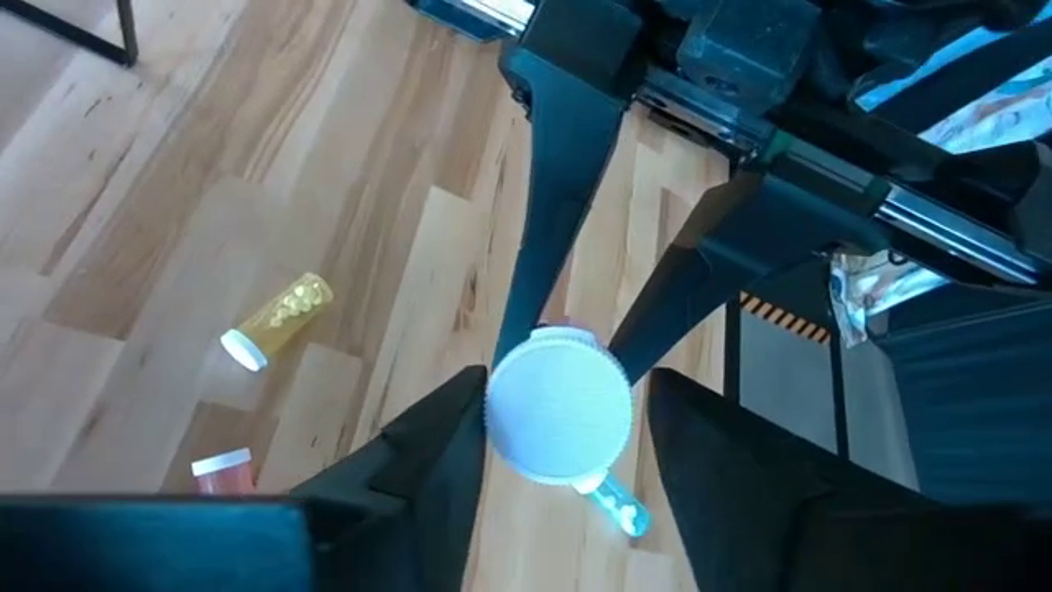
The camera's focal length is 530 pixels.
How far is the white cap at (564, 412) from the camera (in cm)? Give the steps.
Real size ≈ 2.8 cm
Endpoints: (507, 355), (613, 461)
Size in pixels = √((613 − 507)² + (461 − 355)²) = 150 px
Depth = focal length × real size ÷ size in pixels = 530 × 2.8 ÷ 150 = 9.9 cm
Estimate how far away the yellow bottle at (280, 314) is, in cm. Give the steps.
Real size ≈ 6.8 cm
Endpoints: (235, 359), (320, 276)
Size in pixels = √((320 − 235)² + (359 − 276)²) = 119 px
Depth = focal length × real size ÷ size in pixels = 530 × 6.8 ÷ 119 = 30.3 cm
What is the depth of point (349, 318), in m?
0.345
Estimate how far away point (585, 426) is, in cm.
9.8
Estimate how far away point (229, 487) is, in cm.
28.4
